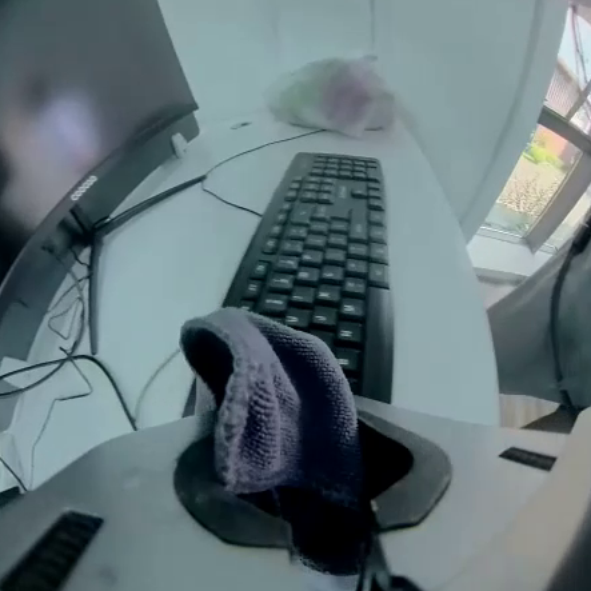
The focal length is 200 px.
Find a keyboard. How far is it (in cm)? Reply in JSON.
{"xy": [311, 271], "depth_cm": 15.7}
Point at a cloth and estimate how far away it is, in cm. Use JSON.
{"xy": [279, 395], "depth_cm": 7.2}
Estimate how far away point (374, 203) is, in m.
0.200
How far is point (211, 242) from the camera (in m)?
0.219
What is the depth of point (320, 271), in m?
0.158
